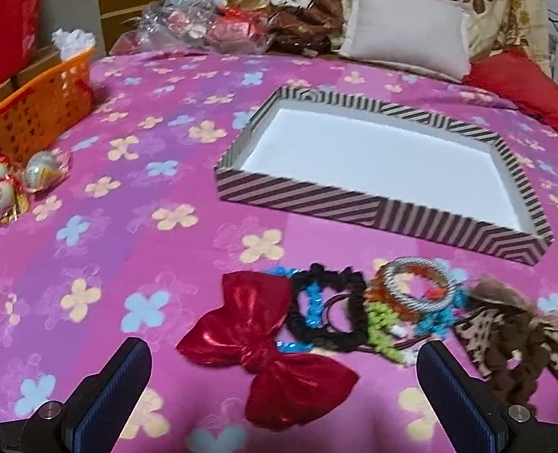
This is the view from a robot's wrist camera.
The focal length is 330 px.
Checking: how far is pixel column 300, row 429 from my camera right now?
Options: 6.4 inches | 14.0 inches

6.4 inches

In terms of distance from the camera, by what margin does pixel column 245, row 4 exceed the striped tray at pixel column 373, row 216?
Options: 17.5 inches | 24.8 inches

24.8 inches

Which is nearer in depth, pixel column 23, row 126 or pixel column 429, row 364?
Options: pixel column 429, row 364 | pixel column 23, row 126

pixel column 429, row 364

Which one is more in the foreground, the orange basket at pixel column 22, row 115 or pixel column 363, row 67?
Options: the orange basket at pixel column 22, row 115 | pixel column 363, row 67

the orange basket at pixel column 22, row 115

